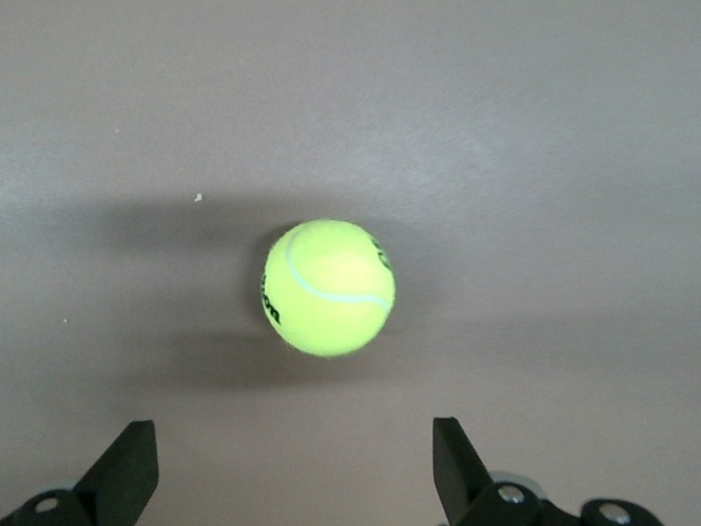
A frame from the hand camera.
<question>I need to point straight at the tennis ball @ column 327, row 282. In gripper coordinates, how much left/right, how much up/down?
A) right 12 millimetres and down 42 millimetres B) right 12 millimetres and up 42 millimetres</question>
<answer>B</answer>
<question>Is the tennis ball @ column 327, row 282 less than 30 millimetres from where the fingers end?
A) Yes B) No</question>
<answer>B</answer>
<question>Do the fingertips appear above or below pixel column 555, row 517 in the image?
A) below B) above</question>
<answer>B</answer>
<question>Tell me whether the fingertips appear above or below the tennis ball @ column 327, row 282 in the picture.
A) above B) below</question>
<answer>B</answer>
